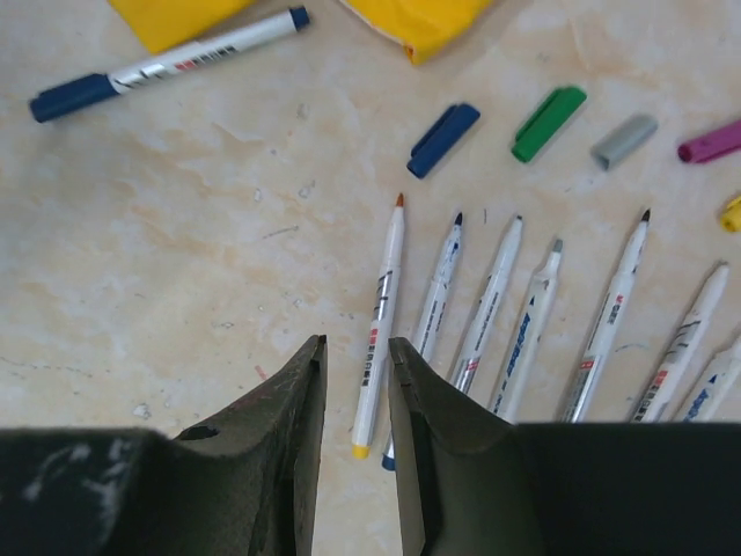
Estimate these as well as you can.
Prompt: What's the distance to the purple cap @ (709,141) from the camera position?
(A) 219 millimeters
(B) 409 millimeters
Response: (A)

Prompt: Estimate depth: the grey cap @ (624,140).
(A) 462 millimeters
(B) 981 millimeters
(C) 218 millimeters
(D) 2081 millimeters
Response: (C)

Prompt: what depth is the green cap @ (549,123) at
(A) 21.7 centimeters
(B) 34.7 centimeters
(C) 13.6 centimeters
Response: (A)

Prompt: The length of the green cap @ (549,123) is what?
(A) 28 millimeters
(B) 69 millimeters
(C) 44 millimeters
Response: (C)

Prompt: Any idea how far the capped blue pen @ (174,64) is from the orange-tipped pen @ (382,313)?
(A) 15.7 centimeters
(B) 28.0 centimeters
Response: (A)

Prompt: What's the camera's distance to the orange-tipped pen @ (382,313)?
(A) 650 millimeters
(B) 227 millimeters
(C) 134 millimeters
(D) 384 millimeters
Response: (B)

